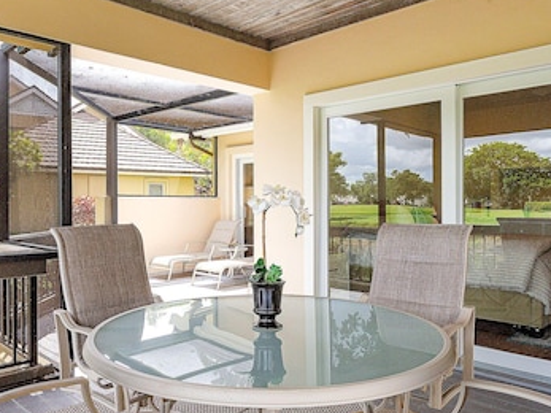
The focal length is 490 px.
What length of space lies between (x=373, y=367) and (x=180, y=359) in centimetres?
62

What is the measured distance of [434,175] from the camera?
3866mm

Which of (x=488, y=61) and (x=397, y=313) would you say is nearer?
(x=397, y=313)

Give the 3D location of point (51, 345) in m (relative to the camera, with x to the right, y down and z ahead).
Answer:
(-1.95, 1.21, 4.14)

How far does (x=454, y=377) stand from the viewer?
3488mm

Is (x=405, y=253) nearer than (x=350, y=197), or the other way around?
(x=405, y=253)

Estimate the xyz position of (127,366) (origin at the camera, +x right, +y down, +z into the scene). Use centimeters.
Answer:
(-47, 50, 151)

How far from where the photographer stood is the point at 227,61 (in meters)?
4.48

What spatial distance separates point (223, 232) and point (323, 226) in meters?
4.34

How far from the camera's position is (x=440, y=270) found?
8.38 feet

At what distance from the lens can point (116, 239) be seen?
275 cm

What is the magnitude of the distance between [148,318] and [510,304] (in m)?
2.69

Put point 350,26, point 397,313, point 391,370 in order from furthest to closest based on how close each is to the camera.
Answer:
point 350,26, point 397,313, point 391,370

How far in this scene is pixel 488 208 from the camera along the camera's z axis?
11.9 ft

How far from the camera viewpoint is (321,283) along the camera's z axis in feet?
14.9

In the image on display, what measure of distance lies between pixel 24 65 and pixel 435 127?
3.11 metres

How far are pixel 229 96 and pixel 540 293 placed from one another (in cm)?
378

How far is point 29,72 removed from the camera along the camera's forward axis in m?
3.50

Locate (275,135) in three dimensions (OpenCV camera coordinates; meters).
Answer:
(-0.01, -0.70, 4.88)

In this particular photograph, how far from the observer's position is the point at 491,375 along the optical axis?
139 inches

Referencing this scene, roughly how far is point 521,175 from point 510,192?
138 mm

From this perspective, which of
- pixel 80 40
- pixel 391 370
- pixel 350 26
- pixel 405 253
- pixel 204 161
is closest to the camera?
pixel 391 370

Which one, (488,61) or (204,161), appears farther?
(204,161)
